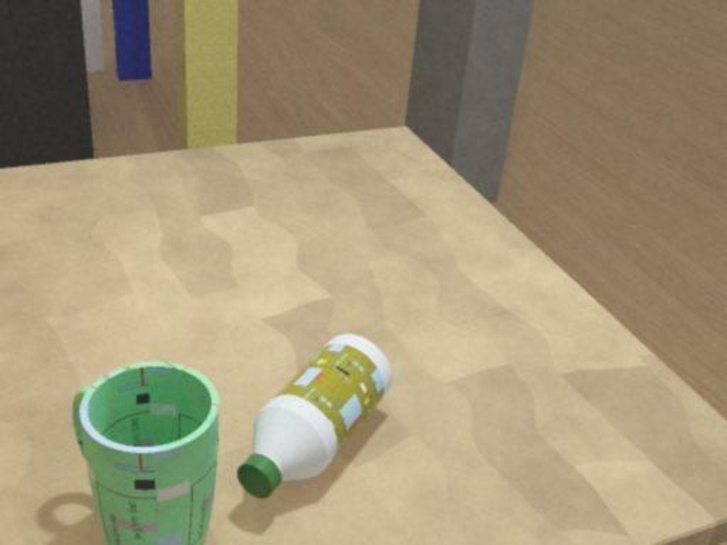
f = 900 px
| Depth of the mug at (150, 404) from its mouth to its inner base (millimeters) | 112 |
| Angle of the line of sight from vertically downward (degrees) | 57 |
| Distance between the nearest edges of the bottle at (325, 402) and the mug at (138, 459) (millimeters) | 18 |
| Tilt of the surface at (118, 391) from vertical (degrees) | 0 |
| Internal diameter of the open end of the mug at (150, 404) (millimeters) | 78 |
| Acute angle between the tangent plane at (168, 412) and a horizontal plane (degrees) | 88 |
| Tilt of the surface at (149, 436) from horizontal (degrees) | 86 |
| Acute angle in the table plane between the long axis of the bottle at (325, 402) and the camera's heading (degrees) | 25 |
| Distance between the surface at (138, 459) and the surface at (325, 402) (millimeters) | 168 |
